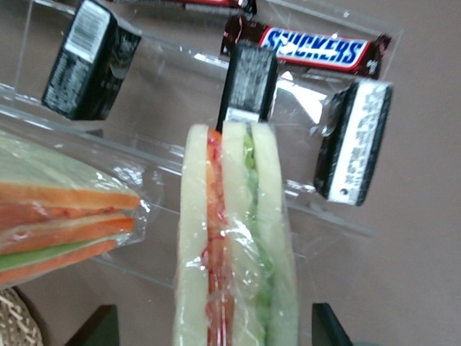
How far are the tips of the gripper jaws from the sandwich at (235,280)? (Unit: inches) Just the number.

1

